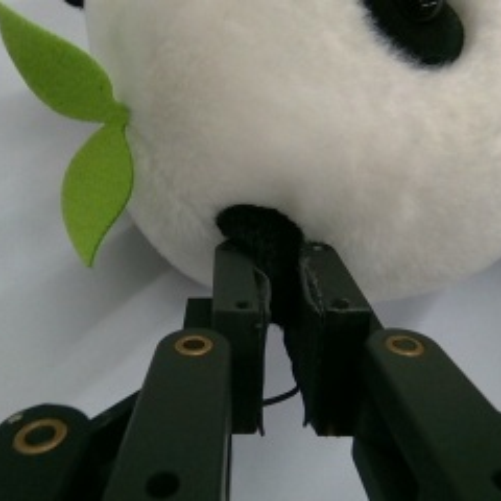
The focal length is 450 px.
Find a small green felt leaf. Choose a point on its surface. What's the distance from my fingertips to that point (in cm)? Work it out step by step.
Where the fingertips would meet: at (270, 280), depth ~ 11.4 cm
Small green felt leaf: at (97, 182), depth ~ 11.3 cm
Ahead = object depth - fingertip depth = 11.3 - 11.4 = -0.1 cm
Right of the fingertips ~ -4.3 cm
Down from the fingertips ~ -2.5 cm
Distance = sqrt(ahead**2 + right**2 + down**2) = sqrt((-0.1)**2 + (-4.3)**2 + (-2.5)**2) = 5.0 cm
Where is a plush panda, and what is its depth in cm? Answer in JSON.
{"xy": [376, 128], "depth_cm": 11.0}
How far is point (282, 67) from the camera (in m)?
0.11
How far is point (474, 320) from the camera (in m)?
0.19
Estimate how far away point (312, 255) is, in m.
0.10
